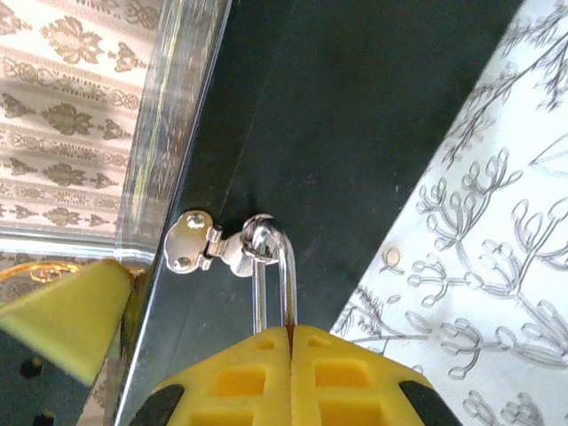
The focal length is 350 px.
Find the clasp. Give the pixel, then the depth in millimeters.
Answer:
[191,249], 104 millimeters

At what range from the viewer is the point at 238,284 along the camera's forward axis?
0.12m

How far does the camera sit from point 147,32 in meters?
0.46

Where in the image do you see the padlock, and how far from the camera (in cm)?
(289,283), 9.4 cm

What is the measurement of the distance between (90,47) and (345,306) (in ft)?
1.63

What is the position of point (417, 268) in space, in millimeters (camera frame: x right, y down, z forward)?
(47, 20, 125)

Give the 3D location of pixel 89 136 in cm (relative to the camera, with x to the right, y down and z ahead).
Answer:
(-33.3, -12.9, 57.9)

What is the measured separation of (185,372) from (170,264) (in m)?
0.04

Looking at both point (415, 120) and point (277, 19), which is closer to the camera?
point (277, 19)

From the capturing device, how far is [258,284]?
0.11 metres

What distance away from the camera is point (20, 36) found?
436 mm

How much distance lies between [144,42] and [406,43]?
470 mm

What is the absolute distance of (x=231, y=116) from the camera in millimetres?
92

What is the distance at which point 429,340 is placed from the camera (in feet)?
0.38

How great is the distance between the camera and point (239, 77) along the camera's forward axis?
88 mm

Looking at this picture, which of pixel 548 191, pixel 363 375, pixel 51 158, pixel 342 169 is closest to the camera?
pixel 363 375

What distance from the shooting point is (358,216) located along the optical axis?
0.13 m

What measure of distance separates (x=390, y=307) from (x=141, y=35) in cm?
48.5

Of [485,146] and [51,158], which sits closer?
[485,146]
